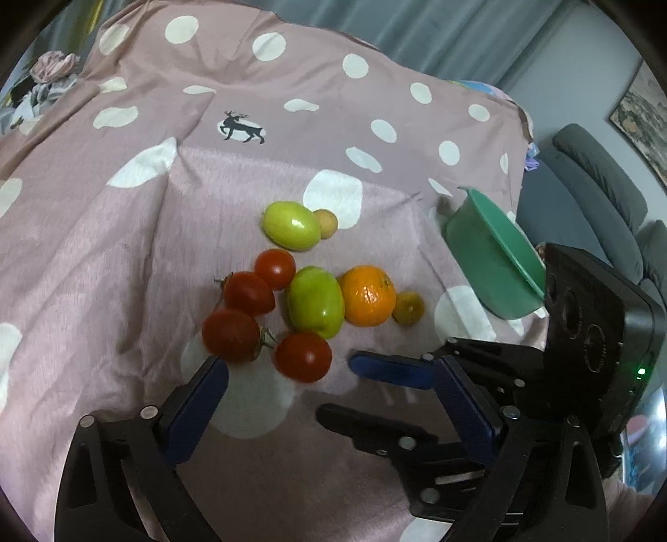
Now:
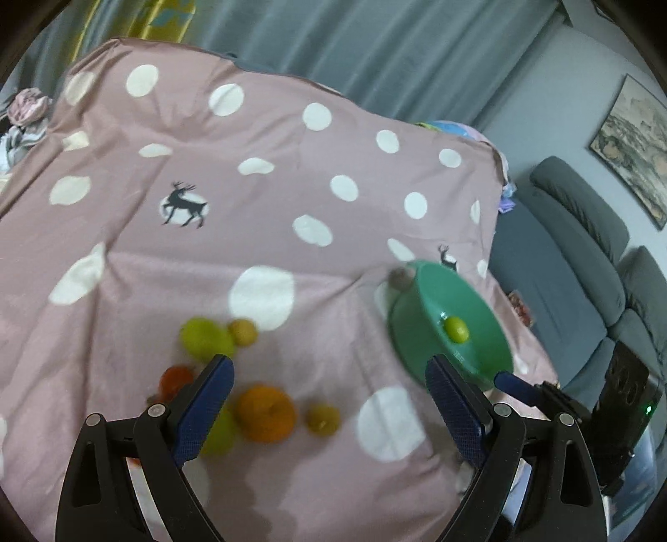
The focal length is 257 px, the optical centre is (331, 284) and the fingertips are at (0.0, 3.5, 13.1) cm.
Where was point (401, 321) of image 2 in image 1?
[454, 239]
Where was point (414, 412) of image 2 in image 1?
[482, 310]
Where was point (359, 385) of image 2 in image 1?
[432, 281]
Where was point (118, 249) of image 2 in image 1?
[187, 146]
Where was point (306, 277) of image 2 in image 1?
[372, 186]
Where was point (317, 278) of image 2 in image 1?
[382, 188]
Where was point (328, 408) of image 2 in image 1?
[412, 296]
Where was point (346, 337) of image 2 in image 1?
[413, 240]
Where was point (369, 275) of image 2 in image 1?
[425, 193]
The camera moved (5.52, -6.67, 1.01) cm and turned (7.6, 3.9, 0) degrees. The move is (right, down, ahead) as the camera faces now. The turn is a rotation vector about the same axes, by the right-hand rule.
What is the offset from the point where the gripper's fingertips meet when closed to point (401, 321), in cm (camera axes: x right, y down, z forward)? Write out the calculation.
Same point in image 1: (454, 239)
Lens distortion: too large to triangulate
Depth by eye ≈ 30.3 cm
Right of the camera ≈ 8.6 cm
Down from the camera ≈ 4.5 cm
From the fingertips = (right, down, depth) − fingertips = (8.6, 4.5, 30.3) − (0.0, 3.5, 13.1) = (8.6, 1.0, 17.2) cm
Between the fingers? no
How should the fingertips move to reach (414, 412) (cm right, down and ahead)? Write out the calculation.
Same point in image 1: (482, 310)
Lens distortion: too large to triangulate
Depth by eye ≈ 21.6 cm
Right of the camera ≈ 8.0 cm
Down from the camera ≈ 12.3 cm
From the fingertips = (right, down, depth) − fingertips = (8.0, 12.3, 21.6) − (0.0, 3.5, 13.1) = (8.0, 8.8, 8.5) cm
Between the fingers? no
